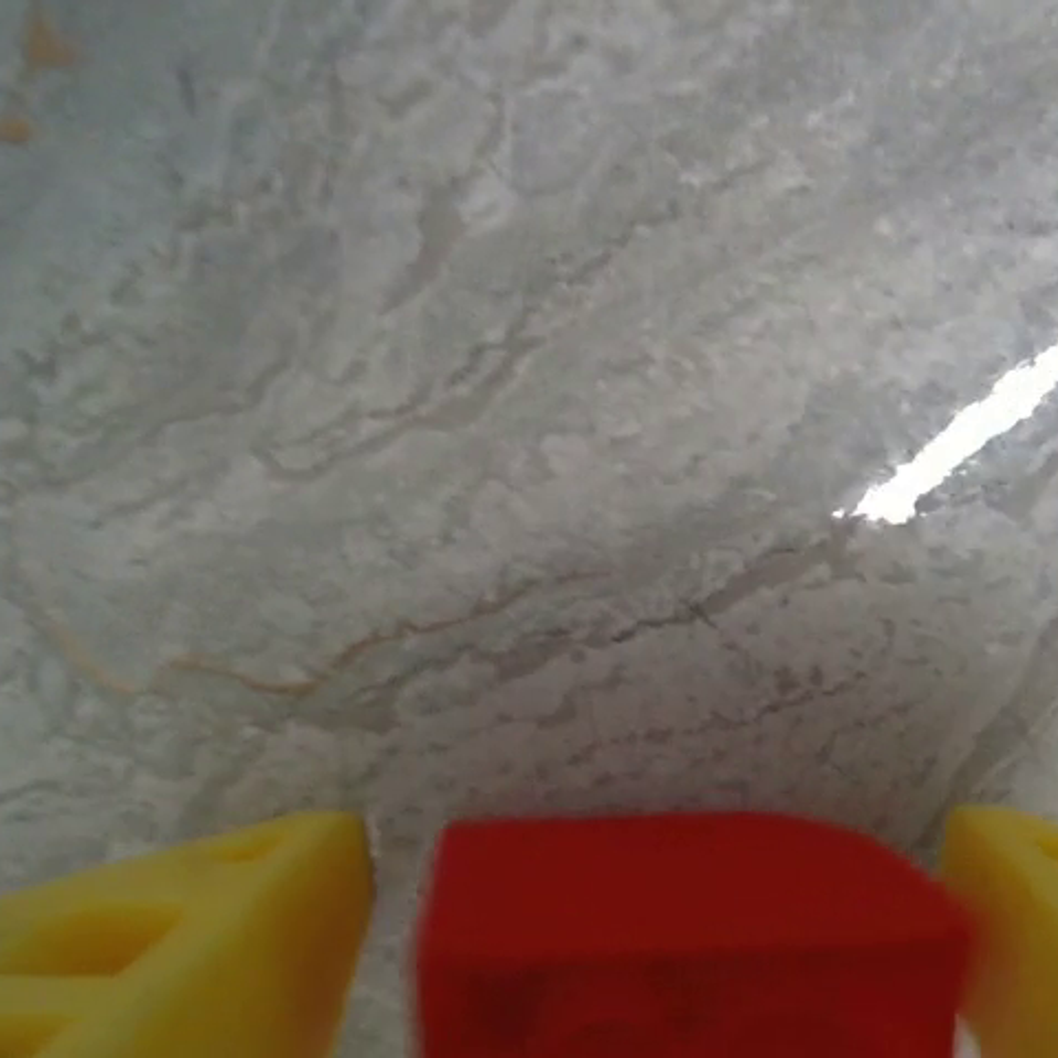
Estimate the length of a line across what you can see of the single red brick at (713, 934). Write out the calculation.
Real size ≈ 4.6 cm
Endpoints: (419, 934), (970, 934)
Size in the image = 970 - 419 = 551 px
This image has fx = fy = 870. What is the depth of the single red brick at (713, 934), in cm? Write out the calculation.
Distance from the camera = focal length · real size / size in the image = 870 · 4.6 / 551 = 7.3 cm
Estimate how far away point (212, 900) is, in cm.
6.9
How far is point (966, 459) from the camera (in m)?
0.088
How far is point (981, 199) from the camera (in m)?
0.081
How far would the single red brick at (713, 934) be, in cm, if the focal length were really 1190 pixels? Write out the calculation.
Distance from the camera = focal length · real size / size in the image = 1190 · 4.6 / 551 = 9.9 cm
